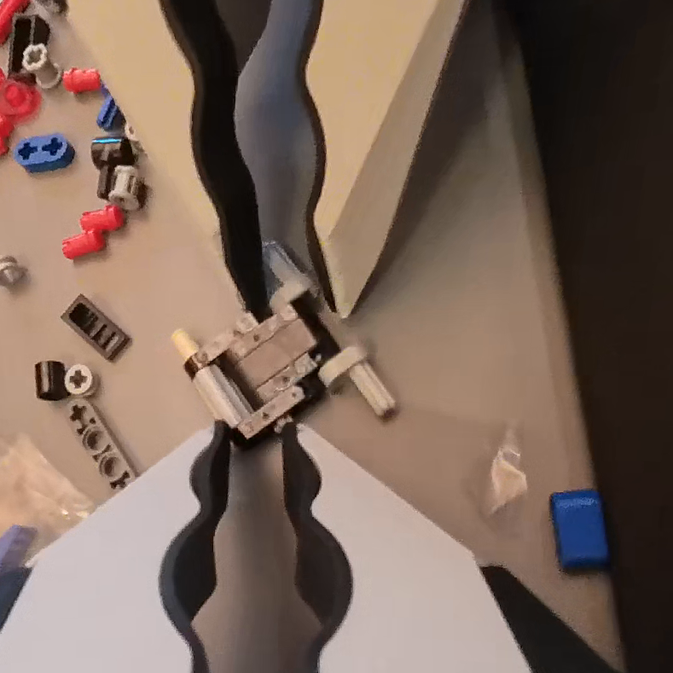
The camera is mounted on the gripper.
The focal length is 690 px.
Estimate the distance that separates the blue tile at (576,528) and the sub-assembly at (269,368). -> 2.8 inches
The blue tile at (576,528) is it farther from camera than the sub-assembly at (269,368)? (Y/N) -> N
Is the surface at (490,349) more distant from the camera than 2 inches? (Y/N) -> Y
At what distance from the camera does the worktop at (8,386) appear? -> 6.7 inches
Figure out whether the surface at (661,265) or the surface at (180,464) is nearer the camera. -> the surface at (180,464)
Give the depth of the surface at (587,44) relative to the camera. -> 6.2 inches
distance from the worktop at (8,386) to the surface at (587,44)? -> 5.8 inches
